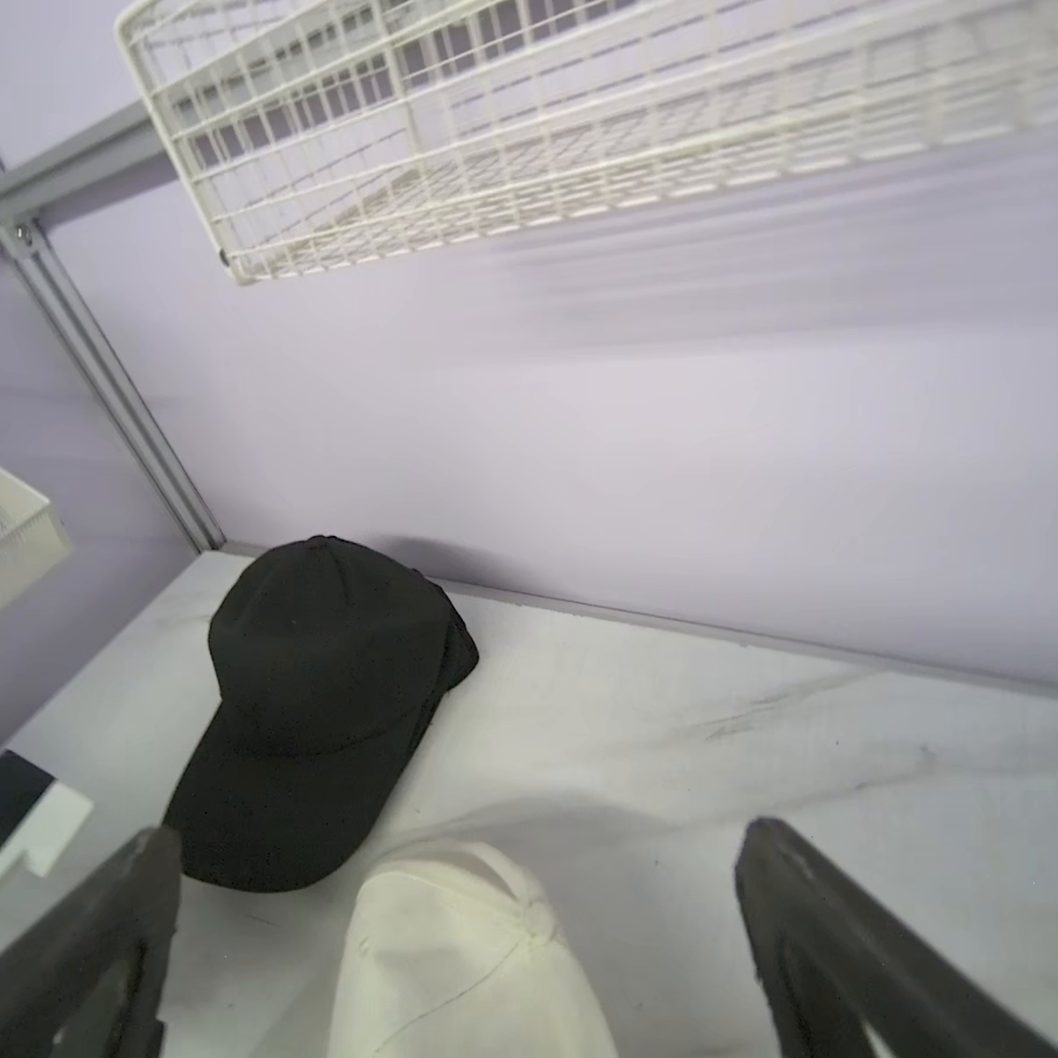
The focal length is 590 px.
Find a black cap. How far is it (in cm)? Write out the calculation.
Pixel: (343, 644)
Edges: (215, 668), (395, 782)
Size in the image = √((395 − 215)² + (782 − 668)²) = 213 px
Physical size ≈ 15.0 cm
Depth = focal length × physical size ÷ size in the image = 590 × 15.0 ÷ 213 = 41.5 cm
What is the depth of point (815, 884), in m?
0.077
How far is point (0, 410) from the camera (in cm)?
59.6
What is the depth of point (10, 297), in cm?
59.3
